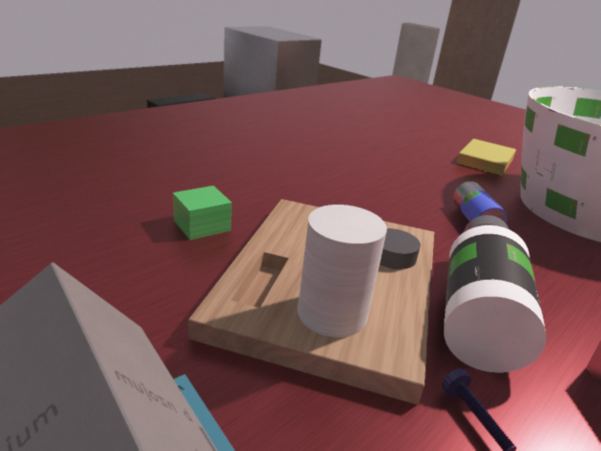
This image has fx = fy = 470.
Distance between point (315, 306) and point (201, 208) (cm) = 13.0
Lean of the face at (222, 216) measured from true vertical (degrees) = 0
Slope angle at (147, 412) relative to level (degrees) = 56
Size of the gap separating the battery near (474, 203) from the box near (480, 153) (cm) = 10.4
